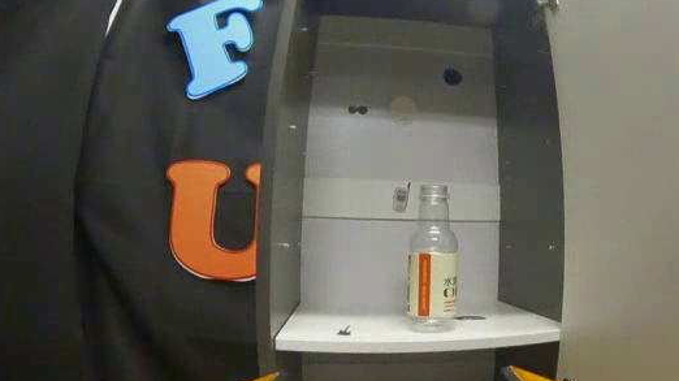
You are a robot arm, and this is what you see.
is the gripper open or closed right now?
Open

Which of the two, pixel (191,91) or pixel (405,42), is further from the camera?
Pixel (191,91)

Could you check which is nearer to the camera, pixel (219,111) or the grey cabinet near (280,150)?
The grey cabinet near (280,150)

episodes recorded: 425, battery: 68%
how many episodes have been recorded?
425 episodes have been recorded.

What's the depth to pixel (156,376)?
Approximately 839 mm

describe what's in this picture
A clear plastic bottle with a cream and orange label stands on a white shelf in an open grey cabinet, next to a black cloth with a blue F and an orange U.

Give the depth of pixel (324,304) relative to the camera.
Approximately 655 mm

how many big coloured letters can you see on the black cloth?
Two

